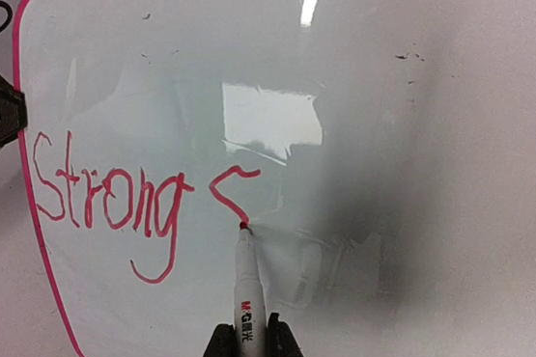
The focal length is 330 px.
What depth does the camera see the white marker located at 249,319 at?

Maybe 0.089 meters.

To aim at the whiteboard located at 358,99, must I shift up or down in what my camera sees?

Head up to aim at the whiteboard located at 358,99.

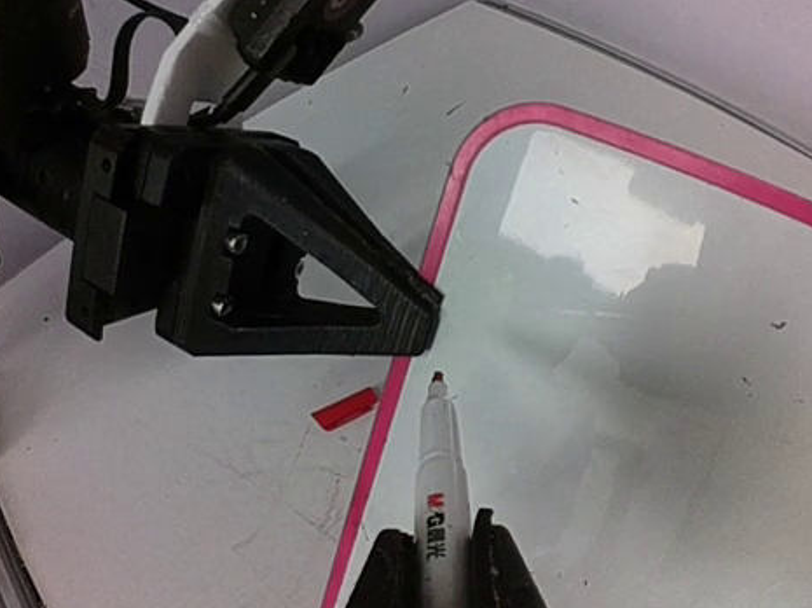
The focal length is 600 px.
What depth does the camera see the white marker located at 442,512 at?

Maybe 0.098 meters.

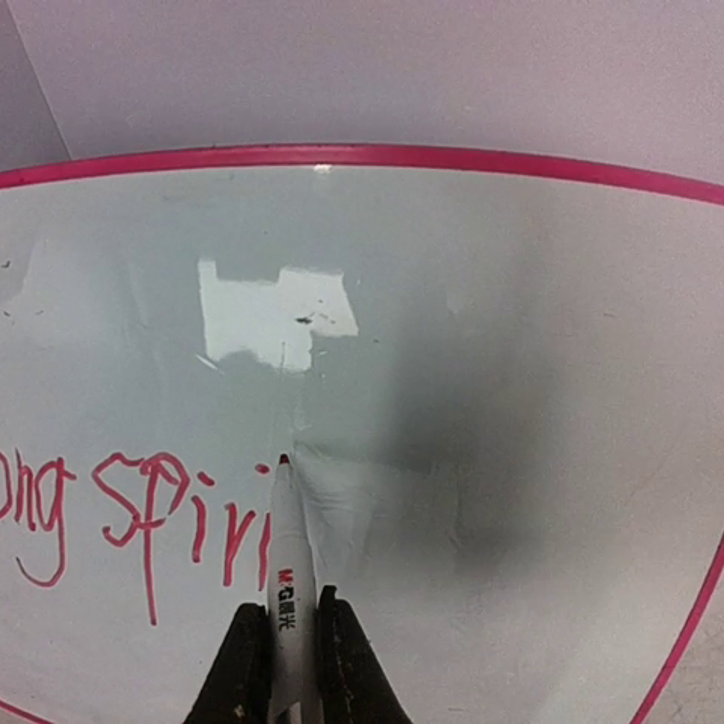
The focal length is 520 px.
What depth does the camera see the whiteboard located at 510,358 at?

Maybe 0.137 meters.

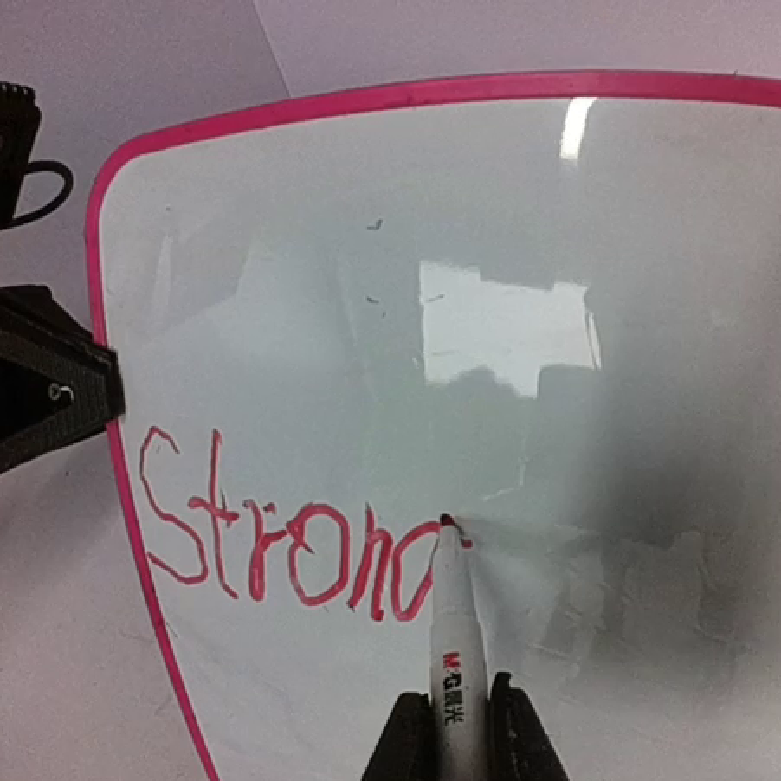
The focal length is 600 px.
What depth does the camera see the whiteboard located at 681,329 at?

Maybe 0.118 meters.

